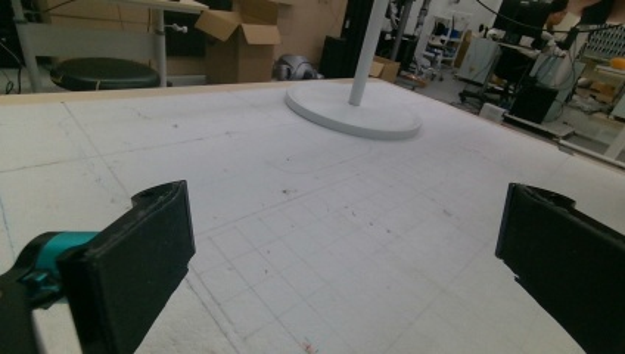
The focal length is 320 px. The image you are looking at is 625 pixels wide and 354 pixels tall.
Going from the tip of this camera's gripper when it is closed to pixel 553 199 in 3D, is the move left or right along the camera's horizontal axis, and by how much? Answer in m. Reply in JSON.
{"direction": "right", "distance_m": 0.049}

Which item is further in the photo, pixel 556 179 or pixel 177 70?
pixel 177 70

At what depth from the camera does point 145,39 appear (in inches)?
66.07

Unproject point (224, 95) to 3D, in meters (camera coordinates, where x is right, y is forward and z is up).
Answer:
(-0.125, 0.456, 0.117)

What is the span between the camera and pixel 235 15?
6.855 ft

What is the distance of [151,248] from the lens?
2.73 inches

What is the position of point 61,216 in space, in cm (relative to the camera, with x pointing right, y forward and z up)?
(-15.6, 19.7, -2.4)

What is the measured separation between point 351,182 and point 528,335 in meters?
0.173

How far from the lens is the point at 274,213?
0.791ft

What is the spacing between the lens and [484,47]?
11.126ft

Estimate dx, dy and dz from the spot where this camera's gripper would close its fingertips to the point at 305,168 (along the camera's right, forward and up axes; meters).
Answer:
(-0.016, 0.198, 0.015)

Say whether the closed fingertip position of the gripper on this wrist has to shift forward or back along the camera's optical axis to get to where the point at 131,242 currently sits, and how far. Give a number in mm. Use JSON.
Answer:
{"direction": "back", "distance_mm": 51}

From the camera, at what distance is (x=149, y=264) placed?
0.069 metres

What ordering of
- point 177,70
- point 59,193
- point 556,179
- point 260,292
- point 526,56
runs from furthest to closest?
point 526,56
point 177,70
point 556,179
point 59,193
point 260,292

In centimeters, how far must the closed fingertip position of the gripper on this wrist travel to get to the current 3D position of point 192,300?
10.4

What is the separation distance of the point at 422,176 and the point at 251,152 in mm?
183

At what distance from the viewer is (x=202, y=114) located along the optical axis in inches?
15.00

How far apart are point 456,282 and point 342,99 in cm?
35.5

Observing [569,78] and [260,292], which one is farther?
[569,78]

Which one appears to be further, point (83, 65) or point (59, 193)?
point (83, 65)

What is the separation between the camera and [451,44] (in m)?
3.747

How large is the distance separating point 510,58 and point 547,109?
2.289ft

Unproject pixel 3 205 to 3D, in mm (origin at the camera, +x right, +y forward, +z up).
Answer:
(-190, 196, -18)

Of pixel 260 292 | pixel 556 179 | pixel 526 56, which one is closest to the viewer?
pixel 260 292

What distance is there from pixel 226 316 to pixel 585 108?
4067mm

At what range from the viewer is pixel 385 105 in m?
0.524
